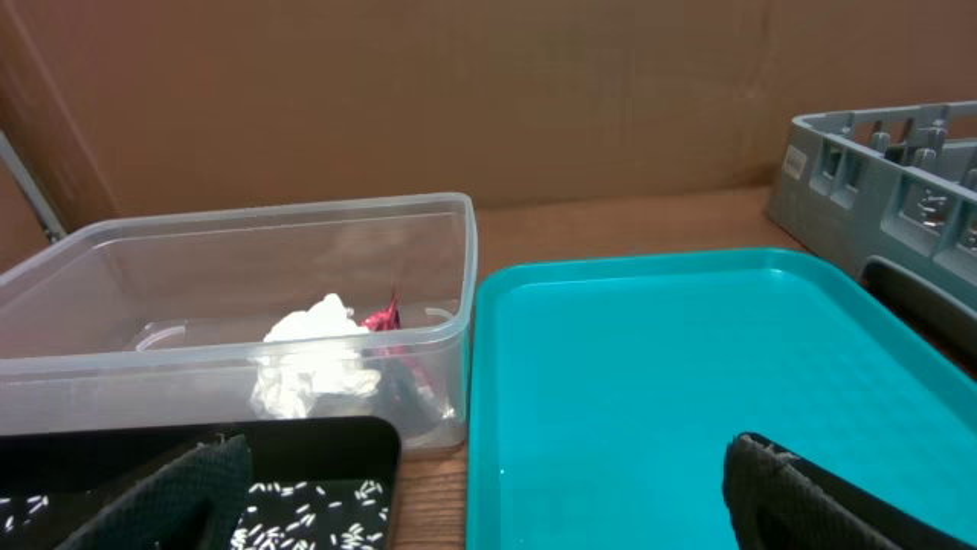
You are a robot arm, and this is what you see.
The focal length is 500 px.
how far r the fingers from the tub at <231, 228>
approximately 381mm
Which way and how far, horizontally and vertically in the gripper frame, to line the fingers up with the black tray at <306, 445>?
left by 101mm; down by 131mm
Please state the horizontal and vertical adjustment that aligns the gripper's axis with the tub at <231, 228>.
left by 212mm; down by 70mm
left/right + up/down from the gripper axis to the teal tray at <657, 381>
right by 114mm; down by 139mm
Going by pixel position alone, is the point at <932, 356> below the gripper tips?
no
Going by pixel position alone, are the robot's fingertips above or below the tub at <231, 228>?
below
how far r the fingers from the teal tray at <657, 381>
approximately 269mm
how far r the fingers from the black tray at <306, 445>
approximately 212mm
